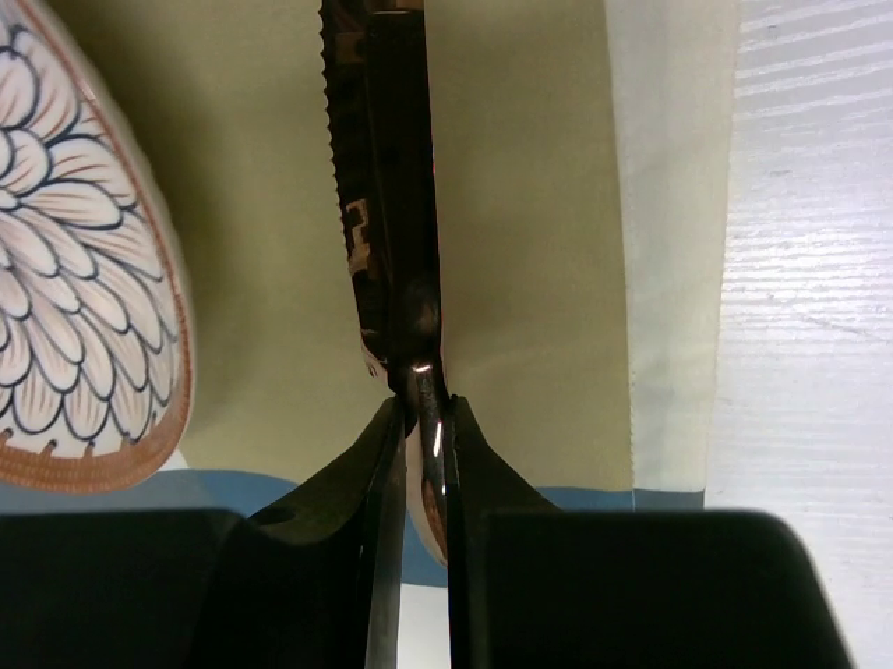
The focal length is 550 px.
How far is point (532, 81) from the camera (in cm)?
11.8
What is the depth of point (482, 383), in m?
0.166
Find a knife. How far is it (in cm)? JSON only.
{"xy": [373, 38], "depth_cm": 9.5}
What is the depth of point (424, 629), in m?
0.062
